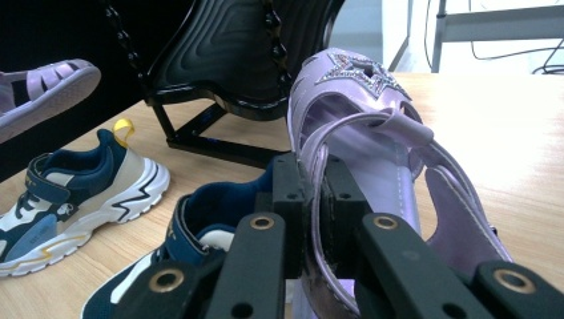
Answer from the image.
What's the distance to the surface at (x=504, y=202) from the camera position? Use a full sentence. The camera sees the surface at (x=504, y=202) at a depth of 26.8 centimeters.
I'd like the distance from the camera to the surface at (x=443, y=129). Use a full sentence. The surface at (x=443, y=129) is at a depth of 37.1 centimeters.
Looking at this photo, what's the depth of the surface at (x=436, y=164)? Use a full sentence. The range from the camera to the surface at (x=436, y=164) is 11.0 centimeters.
Find the depth of the surface at (x=43, y=177). Use a full sentence. The z-distance from the camera to the surface at (x=43, y=177) is 30.4 centimeters.
The surface at (x=323, y=17) from the surface at (x=79, y=202), distance? Use a full sentence. distance from the surface at (x=323, y=17) to the surface at (x=79, y=202) is roughly 34.7 centimeters
Depth of the surface at (x=44, y=184) from the viewer? Use a full sentence. In this image, the depth of the surface at (x=44, y=184) is roughly 30.0 centimeters.
